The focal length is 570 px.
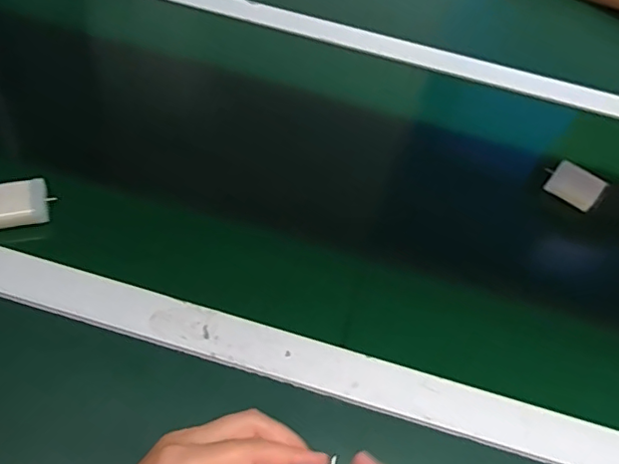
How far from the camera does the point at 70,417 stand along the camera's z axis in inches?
17.09

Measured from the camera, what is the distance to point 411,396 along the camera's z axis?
0.434m

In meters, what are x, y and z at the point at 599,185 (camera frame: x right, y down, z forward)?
(0.287, -0.045, 0.590)

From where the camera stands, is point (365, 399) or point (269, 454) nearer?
point (269, 454)

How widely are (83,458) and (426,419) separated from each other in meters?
0.267

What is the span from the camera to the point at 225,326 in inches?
17.34

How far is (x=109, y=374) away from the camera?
17.03 inches

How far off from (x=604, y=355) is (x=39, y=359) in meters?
1.277

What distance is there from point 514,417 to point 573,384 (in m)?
1.030

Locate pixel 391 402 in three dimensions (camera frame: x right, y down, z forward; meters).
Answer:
(0.061, 0.128, 0.426)

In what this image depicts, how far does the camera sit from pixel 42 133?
1618 millimetres

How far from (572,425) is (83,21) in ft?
4.985

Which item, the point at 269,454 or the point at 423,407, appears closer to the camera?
the point at 269,454

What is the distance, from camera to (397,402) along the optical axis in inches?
16.84

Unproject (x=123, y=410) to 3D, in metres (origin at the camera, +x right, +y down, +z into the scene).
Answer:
(-0.147, 0.141, 0.433)

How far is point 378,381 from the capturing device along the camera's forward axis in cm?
43.3

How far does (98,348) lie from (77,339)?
1.8 centimetres

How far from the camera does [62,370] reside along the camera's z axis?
43.4 centimetres

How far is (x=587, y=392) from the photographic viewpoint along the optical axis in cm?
132.9

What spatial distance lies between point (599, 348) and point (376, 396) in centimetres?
110.4
